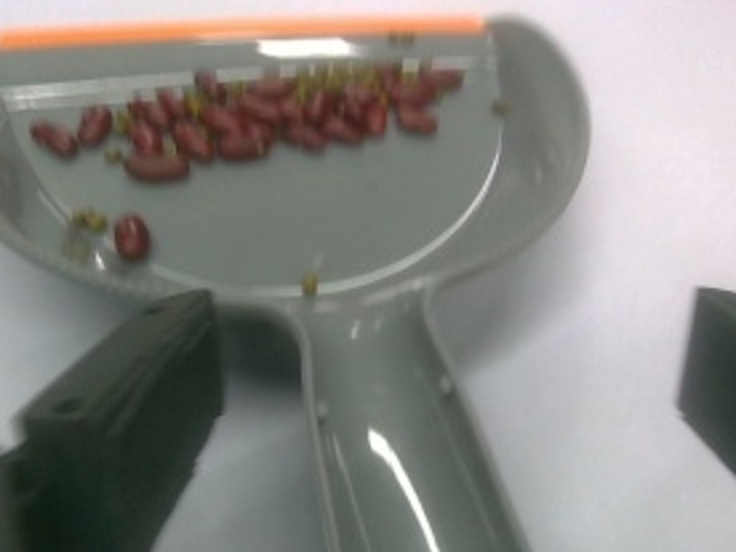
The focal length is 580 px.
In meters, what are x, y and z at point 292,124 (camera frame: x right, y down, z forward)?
(-0.025, -0.050, 0.193)

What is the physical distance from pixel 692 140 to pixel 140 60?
8.15 inches

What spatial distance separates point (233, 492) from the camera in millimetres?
127

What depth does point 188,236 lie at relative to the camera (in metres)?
0.166

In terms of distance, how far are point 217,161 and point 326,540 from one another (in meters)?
0.119

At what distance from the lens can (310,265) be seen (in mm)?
164

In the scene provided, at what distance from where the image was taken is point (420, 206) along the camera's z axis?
0.183 meters

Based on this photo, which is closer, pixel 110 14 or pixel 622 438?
pixel 622 438

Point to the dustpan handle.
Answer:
(404, 484)

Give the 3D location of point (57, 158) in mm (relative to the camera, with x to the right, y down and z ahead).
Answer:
(-93, -35, 176)

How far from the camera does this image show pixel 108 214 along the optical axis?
0.548 ft

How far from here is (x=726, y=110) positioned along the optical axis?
23.6 centimetres

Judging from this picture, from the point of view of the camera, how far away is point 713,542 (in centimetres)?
12.9

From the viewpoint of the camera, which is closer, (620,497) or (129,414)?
(129,414)

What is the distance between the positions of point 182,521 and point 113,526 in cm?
6.5

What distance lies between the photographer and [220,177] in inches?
7.10

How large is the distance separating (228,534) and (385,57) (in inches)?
6.70

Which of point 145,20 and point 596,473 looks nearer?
point 596,473
